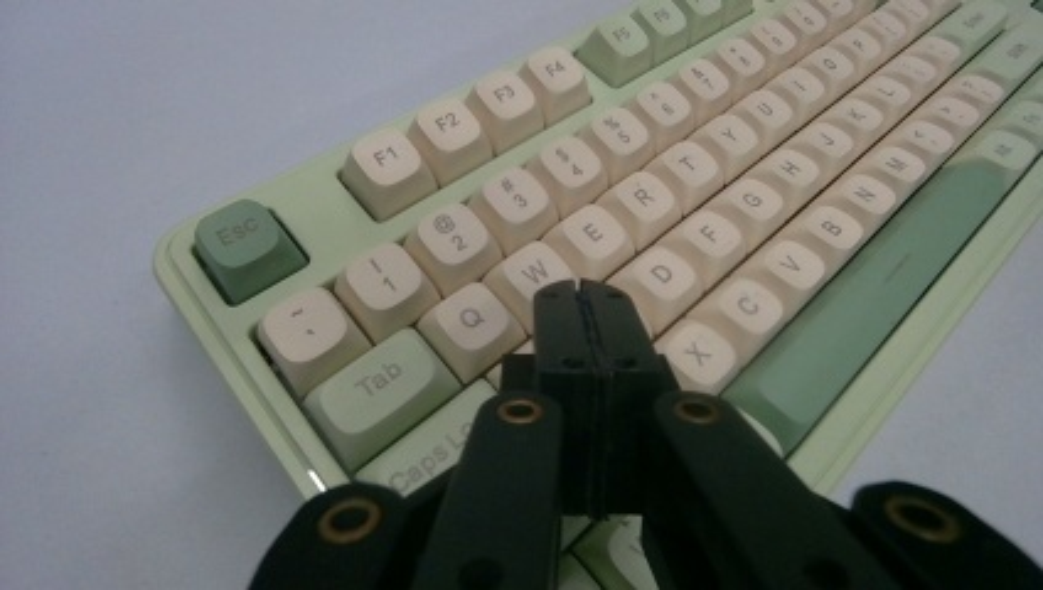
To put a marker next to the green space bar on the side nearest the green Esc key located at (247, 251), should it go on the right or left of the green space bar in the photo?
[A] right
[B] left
B
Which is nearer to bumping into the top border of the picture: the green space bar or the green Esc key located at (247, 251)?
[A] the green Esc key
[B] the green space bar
A
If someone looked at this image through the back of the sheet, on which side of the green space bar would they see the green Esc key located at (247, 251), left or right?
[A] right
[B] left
A
